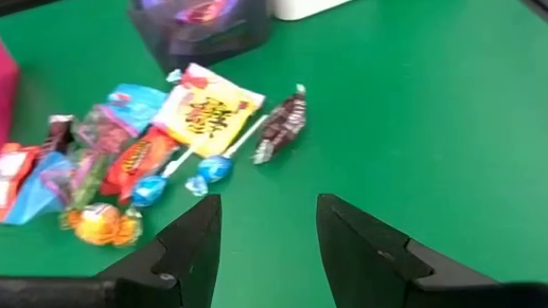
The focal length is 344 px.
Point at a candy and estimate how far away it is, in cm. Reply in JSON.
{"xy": [149, 144], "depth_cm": 28.5}
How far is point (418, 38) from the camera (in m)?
0.315
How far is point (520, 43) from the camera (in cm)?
28.6
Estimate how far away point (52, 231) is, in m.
0.276
